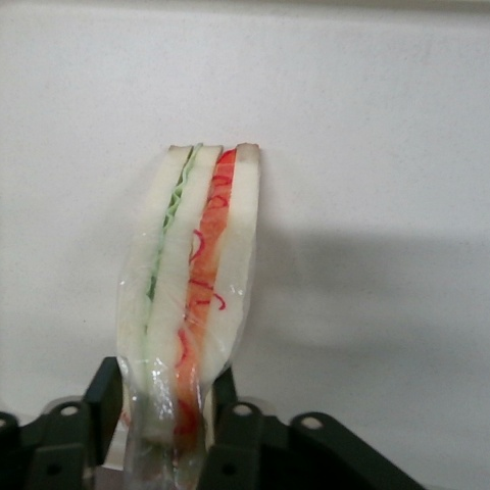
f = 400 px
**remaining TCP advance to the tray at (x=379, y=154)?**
Roughly 4.2 cm

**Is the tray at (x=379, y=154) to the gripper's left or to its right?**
Right

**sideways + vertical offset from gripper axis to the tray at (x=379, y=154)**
Right 10.0 cm, up 9.3 cm

